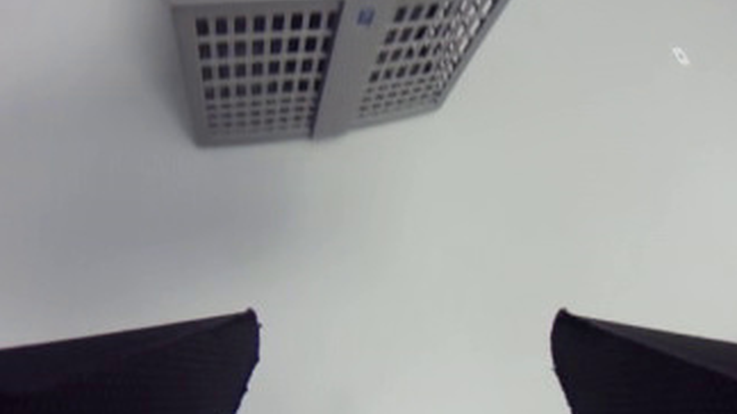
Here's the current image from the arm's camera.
What's the camera's distance to pixel (60, 235)?
Options: 12 centimetres | 96 centimetres | 47 centimetres | 23 centimetres
=> 23 centimetres
What's the camera's distance to pixel (265, 171)?
Options: 13 centimetres | 27 centimetres | 57 centimetres | 6 centimetres
=> 27 centimetres
What's the camera's distance to pixel (699, 262)?
Options: 8 centimetres | 16 centimetres | 31 centimetres
=> 31 centimetres
What's the camera's distance to pixel (717, 221)?
Options: 48 centimetres | 32 centimetres
=> 32 centimetres
What's the camera's distance to pixel (351, 394)?
Options: 24 centimetres | 49 centimetres
=> 24 centimetres
